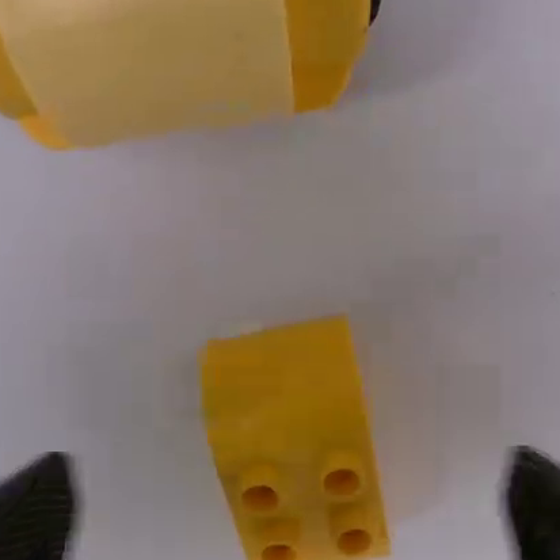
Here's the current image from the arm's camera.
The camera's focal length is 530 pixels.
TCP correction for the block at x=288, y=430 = left 0.0 centimeters, up 0.6 centimeters
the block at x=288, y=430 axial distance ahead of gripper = 0.6 centimeters
